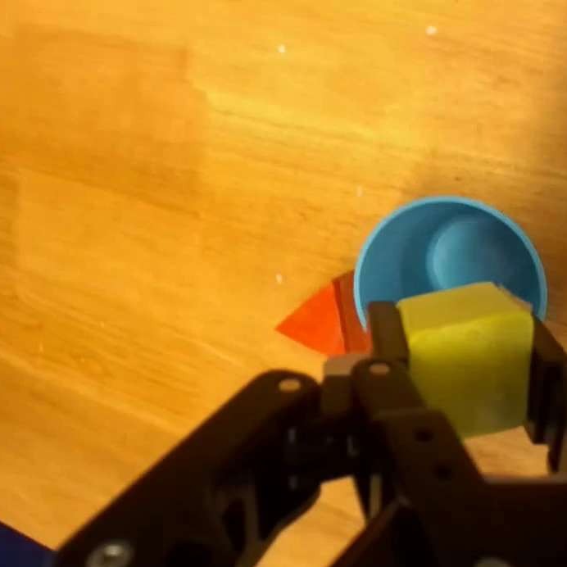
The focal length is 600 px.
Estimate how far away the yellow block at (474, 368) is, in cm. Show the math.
Actual size ≈ 3.9 cm
Edge pixels: (460, 287), (487, 434)
Apparent size = √((487 − 460)² + (434 − 287)²) = 149 px
Distance from the camera = focal length × actual size ÷ apparent size = 600 × 3.9 ÷ 149 = 15.7 cm
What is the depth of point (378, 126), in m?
0.331
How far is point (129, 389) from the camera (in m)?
0.447
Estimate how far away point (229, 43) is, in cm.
35.7
